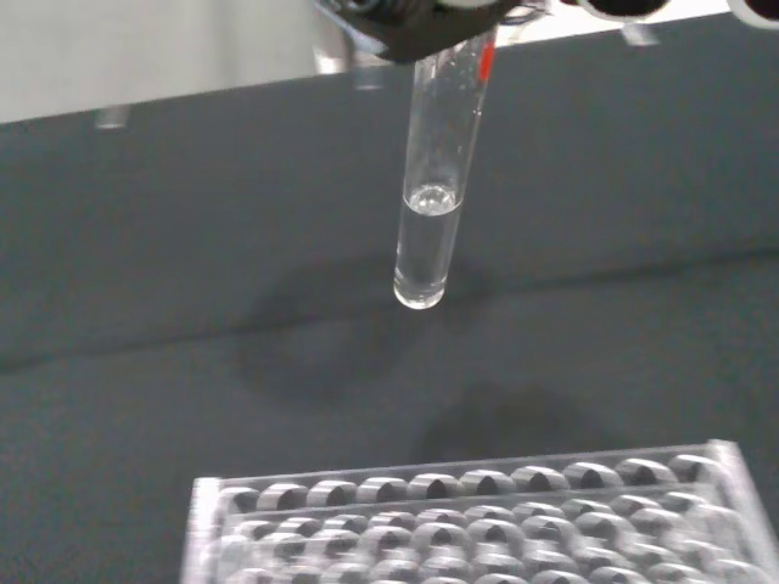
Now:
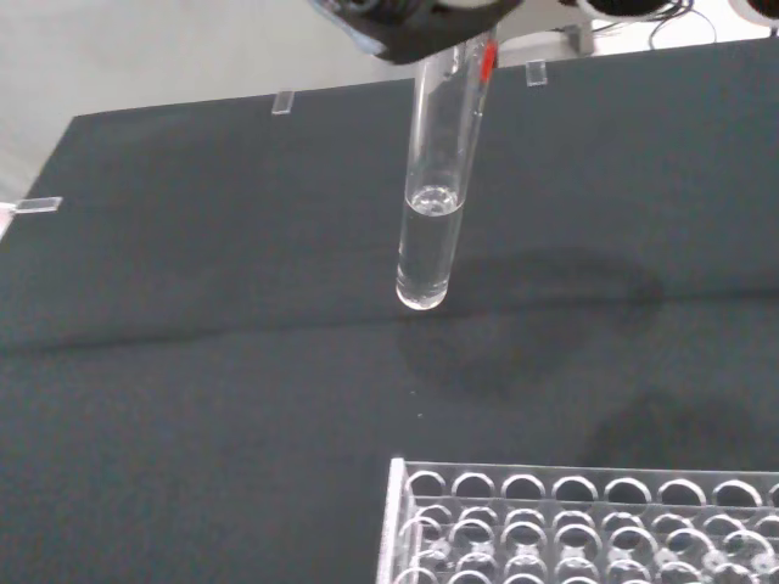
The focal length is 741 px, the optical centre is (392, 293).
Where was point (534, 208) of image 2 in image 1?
[370, 211]
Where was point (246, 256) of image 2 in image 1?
[71, 278]
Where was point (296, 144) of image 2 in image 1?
[129, 158]
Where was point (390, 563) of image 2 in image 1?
out of view
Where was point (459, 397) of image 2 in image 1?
[289, 407]
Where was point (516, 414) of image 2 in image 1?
[346, 418]
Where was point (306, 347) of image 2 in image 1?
[131, 369]
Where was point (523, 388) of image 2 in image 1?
[354, 392]
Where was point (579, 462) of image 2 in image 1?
[406, 461]
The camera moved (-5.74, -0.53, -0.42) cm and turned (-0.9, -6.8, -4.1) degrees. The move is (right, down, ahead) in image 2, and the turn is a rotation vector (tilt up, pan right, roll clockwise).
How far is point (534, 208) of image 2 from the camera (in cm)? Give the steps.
Same point in image 1: (370, 211)
Lens distortion: small
With the camera's turn undone = (370, 211) rotated by (0.9, 6.8, 4.1) degrees = (464, 201)
Shift in x = 464 − 534 = -70 px
Pixels from centre = 464 − 392 = 72 px
Depth = (focal length × move right − pixels from centre × move ahead) / shift = (741 × (-5.74) − 72 × (-0.42)) / (-70) = (-4253.34 − (-30.24)) / (-70) = -4223.1 / (-70) = 60.3 cm
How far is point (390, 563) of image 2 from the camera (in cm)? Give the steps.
Same point in image 1: out of view, so can't triangulate
Depth ≈ 34.3 cm
